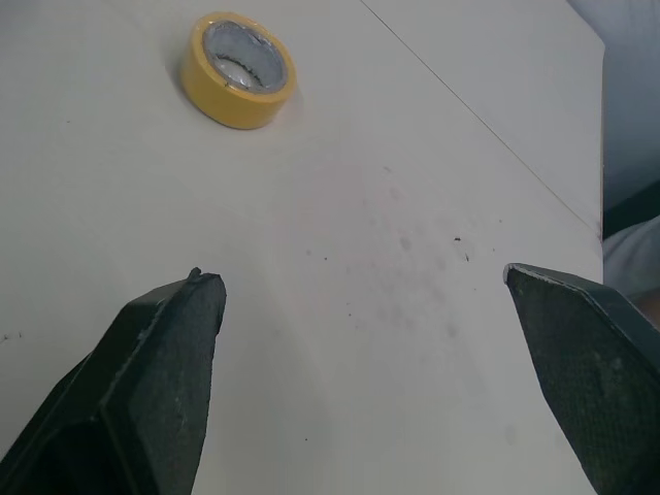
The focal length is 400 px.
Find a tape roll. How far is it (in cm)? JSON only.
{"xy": [237, 69], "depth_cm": 17.3}
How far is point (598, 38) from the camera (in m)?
0.55
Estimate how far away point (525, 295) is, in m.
0.09
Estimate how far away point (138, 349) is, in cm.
6.1
